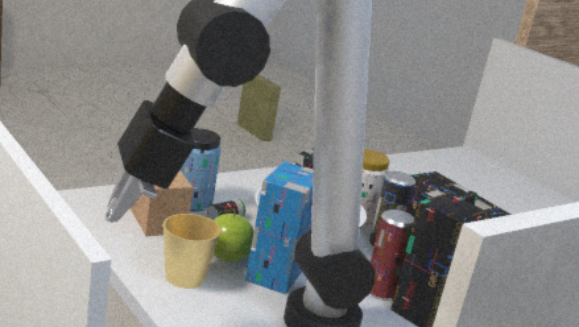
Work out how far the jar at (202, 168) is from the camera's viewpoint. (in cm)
132.5 cm
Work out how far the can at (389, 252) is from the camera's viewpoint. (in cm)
116.4 cm
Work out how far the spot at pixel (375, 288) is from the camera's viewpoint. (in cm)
119.1 cm
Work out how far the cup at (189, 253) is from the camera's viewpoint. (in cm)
109.3 cm
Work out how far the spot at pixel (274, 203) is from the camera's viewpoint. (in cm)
111.8 cm
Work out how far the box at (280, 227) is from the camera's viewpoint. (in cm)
112.7 cm
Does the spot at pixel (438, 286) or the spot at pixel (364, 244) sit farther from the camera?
the spot at pixel (364, 244)
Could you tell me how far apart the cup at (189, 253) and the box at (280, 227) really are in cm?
13.9 cm
